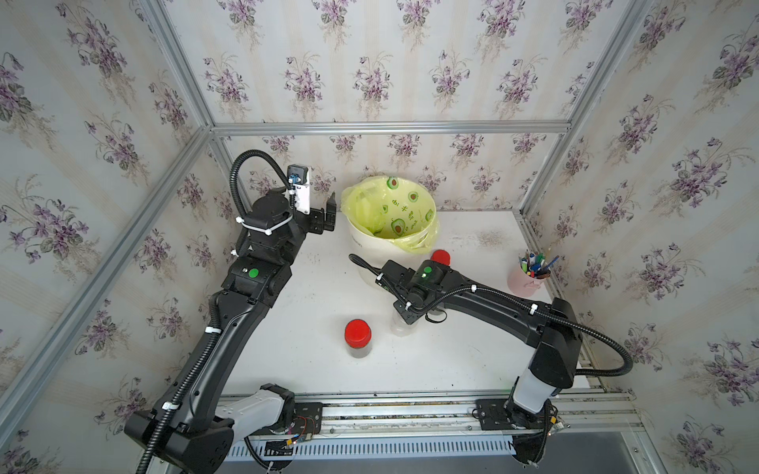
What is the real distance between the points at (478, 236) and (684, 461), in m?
0.778
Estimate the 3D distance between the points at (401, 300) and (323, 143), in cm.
69.6
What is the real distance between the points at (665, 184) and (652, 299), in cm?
28.3
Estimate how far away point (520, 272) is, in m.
0.913
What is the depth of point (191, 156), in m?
0.824
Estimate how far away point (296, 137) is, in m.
1.023
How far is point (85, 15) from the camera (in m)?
0.566
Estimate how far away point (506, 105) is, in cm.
95.5
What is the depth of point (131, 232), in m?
0.639
